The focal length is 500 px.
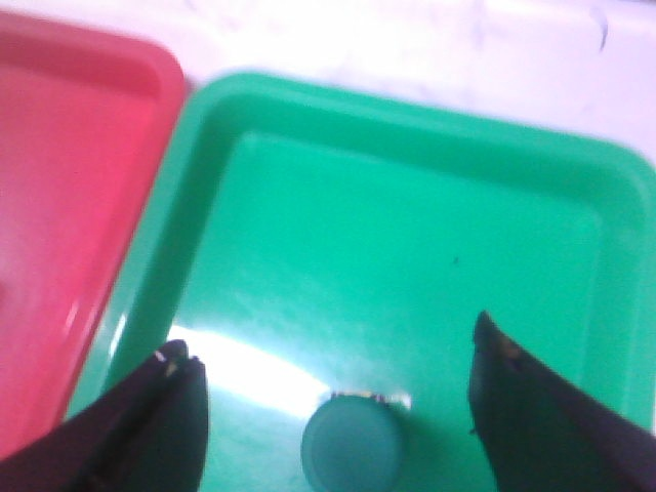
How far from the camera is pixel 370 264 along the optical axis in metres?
0.28

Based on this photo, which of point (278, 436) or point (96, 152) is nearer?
point (278, 436)

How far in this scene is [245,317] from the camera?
0.28 m

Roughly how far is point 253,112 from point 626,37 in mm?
232

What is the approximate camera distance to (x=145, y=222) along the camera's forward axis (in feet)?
0.87

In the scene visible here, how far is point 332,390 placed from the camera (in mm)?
260

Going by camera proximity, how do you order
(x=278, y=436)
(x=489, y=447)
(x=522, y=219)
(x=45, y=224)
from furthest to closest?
1. (x=45, y=224)
2. (x=522, y=219)
3. (x=278, y=436)
4. (x=489, y=447)

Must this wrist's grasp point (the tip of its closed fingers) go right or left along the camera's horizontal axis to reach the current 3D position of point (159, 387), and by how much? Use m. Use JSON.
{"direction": "left", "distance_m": 0.032}

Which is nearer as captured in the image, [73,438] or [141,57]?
[73,438]

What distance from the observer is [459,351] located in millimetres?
261

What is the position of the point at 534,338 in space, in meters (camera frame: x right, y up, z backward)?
(0.107, -0.054, -0.260)

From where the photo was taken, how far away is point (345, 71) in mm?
320

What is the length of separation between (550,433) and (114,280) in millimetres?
230

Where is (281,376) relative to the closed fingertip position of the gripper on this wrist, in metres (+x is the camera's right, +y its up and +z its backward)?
(-0.026, -0.042, -0.147)

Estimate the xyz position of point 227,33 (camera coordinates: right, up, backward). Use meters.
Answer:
(-0.065, 0.133, -0.337)

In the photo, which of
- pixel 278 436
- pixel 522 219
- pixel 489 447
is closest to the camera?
pixel 489 447

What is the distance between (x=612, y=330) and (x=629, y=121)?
12.9 cm

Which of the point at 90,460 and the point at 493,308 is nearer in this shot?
the point at 90,460

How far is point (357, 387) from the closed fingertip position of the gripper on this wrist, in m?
0.15

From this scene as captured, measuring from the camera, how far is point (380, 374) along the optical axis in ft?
0.85

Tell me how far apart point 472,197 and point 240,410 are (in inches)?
6.67

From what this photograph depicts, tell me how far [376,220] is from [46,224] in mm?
195

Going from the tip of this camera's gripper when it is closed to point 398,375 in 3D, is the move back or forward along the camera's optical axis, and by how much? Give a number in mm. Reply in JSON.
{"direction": "forward", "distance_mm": 143}

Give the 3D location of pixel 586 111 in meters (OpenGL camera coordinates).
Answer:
(0.153, 0.072, -0.298)

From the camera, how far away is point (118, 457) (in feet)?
0.25

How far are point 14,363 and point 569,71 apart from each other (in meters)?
0.36

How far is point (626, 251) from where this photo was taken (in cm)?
24.9
